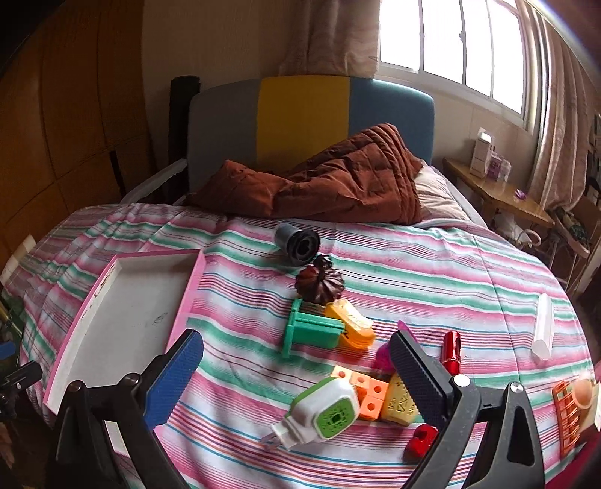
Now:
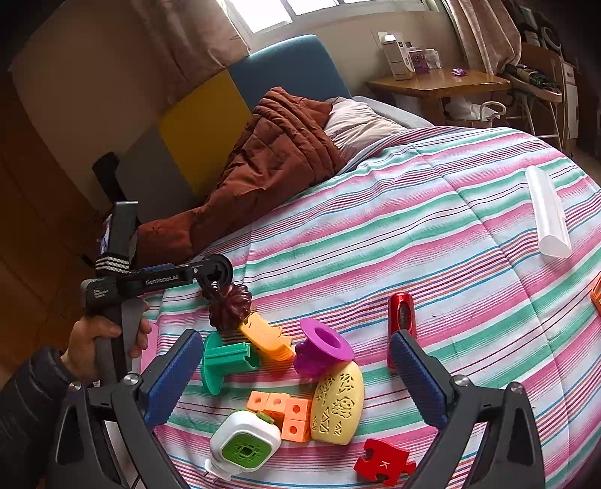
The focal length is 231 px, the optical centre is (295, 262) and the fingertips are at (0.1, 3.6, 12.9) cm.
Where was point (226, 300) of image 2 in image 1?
[324, 277]
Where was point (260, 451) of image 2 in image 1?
[345, 420]
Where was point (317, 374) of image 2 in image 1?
[391, 367]
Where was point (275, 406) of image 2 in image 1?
[359, 383]
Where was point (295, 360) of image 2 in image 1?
[376, 351]
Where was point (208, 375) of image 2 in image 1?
[291, 337]
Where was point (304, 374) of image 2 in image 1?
[378, 365]
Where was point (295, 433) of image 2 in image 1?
[372, 410]
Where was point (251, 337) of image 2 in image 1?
[343, 318]
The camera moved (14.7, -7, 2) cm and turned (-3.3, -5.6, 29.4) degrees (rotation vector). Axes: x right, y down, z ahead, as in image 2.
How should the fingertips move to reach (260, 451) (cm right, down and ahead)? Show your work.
Same point in image 1: (345, 420)
Lens distortion: too large to triangulate
Depth ≈ 14.2 cm
Right of the camera ≈ -2.9 cm
Down from the camera ≈ 15.5 cm
From the fingertips = (right, down, depth) - fingertips = (-2.9, 15.5, 14.2) - (0.1, 3.6, 12.9) = (-3.0, 11.9, 1.3) cm
Would closing now pinch that exact spot? no
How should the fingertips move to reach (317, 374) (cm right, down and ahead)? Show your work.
Same point in image 1: (391, 367)
Lens distortion: too large to triangulate
Depth ≈ 18.6 cm
Right of the camera ≈ 1.9 cm
Down from the camera ≈ 9.8 cm
From the fingertips = (right, down, depth) - fingertips = (1.9, 9.8, 18.6) - (0.1, 3.6, 12.9) = (1.8, 6.2, 5.7) cm
Would closing now pinch that exact spot? no
